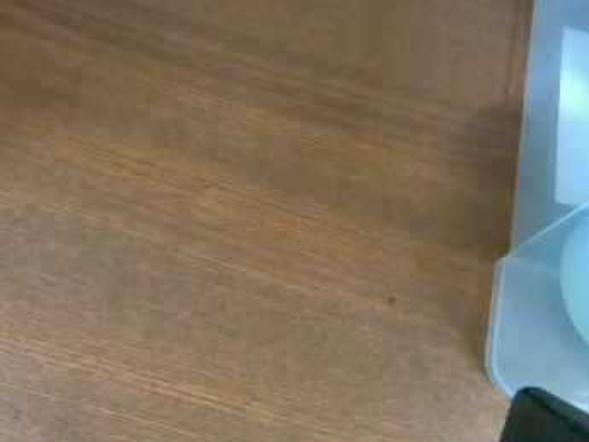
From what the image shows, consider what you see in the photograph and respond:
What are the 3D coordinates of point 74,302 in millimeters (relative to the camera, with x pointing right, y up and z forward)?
(-113, -42, 275)

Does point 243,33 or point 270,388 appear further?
point 243,33

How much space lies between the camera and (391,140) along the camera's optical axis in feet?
1.097

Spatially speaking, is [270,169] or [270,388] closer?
[270,388]

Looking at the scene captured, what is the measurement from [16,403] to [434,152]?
265mm

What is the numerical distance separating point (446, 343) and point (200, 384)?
133mm

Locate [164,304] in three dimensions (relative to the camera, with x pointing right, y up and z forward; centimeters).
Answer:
(-6.8, -4.3, 28.3)

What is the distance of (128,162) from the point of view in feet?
0.990

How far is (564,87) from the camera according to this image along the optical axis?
36.5cm

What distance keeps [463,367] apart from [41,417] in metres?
0.217

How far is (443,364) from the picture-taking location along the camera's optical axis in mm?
301

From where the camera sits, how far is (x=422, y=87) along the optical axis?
1.144 feet

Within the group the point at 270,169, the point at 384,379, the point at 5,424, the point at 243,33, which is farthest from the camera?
the point at 243,33

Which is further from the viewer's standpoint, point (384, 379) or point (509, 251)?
point (509, 251)

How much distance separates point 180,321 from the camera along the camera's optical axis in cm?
28.2

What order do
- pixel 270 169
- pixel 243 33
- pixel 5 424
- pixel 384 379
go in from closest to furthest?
pixel 5 424 < pixel 384 379 < pixel 270 169 < pixel 243 33

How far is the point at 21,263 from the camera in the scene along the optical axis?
0.904ft

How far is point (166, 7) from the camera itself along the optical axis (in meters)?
0.334

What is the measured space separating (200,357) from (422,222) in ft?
0.476

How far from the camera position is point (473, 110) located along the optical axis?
13.81 inches

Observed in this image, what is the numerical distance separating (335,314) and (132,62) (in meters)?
0.186

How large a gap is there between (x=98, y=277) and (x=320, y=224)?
0.123 metres

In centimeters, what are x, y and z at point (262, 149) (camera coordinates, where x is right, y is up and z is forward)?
(-1.9, 4.1, 31.8)
